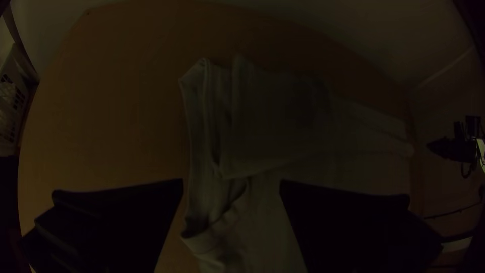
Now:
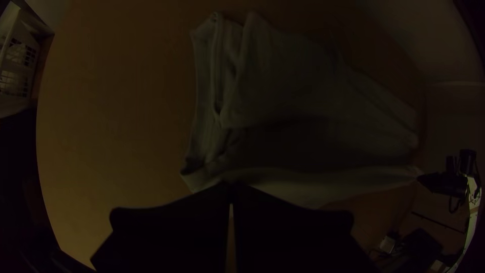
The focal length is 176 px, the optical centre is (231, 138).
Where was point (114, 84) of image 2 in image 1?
[99, 133]
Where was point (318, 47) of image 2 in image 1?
[299, 82]
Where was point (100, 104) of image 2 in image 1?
[85, 155]
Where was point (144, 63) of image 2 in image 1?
[130, 113]
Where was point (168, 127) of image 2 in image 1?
[159, 180]
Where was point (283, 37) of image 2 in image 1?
[266, 77]
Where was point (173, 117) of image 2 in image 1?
[164, 168]
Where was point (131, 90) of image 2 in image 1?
[117, 141]
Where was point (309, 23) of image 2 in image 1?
[286, 62]
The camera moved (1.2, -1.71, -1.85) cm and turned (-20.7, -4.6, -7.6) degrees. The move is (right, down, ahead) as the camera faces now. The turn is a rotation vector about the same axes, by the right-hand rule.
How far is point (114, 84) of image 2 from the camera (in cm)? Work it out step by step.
In image 1: (99, 133)
Lens distortion: too large to triangulate
Depth by eye ≈ 19.1 cm
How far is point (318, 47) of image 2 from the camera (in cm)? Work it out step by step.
In image 1: (299, 82)
Lens distortion: too large to triangulate
Depth by eye ≈ 23.3 cm
